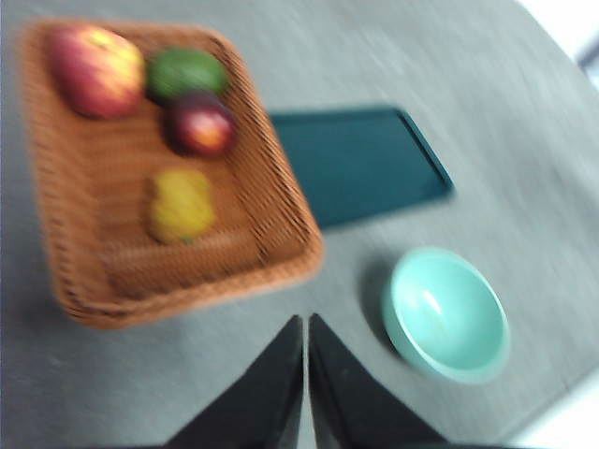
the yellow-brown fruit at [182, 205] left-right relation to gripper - Left
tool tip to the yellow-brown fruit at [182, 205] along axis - 8 inches
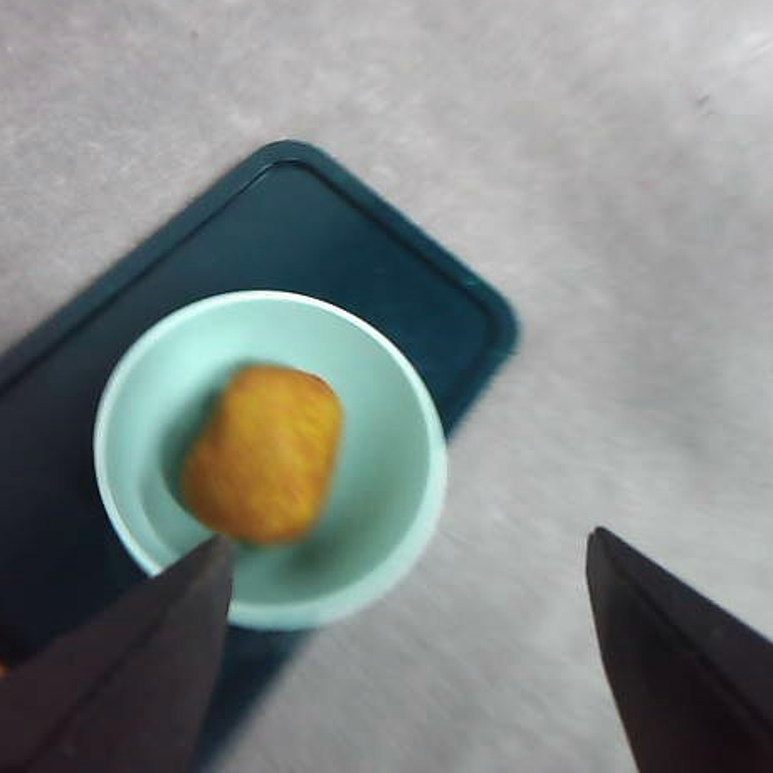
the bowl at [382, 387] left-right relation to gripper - Left
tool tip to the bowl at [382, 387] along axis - 7 inches
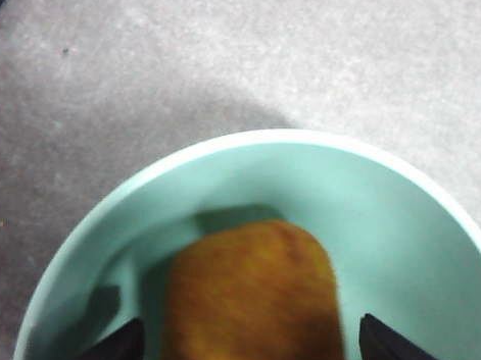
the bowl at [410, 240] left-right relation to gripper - Right
